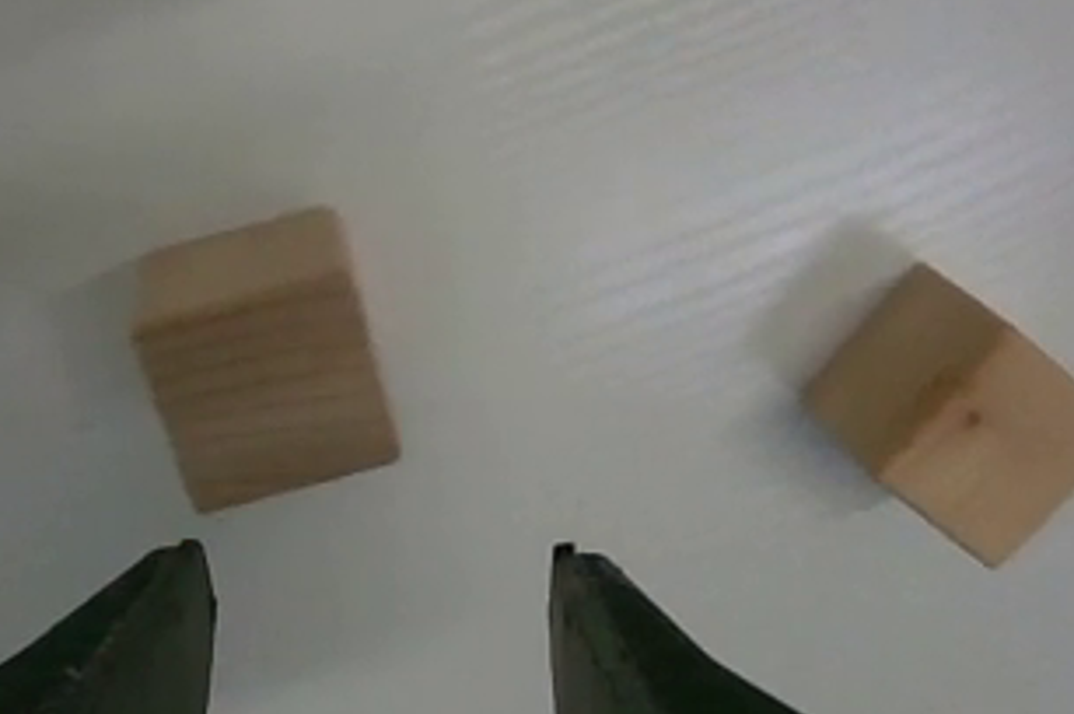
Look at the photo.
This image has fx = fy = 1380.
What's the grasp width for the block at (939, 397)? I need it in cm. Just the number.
2.8

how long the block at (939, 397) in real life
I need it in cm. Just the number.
4.0

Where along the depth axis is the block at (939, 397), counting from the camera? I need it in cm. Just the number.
20.0

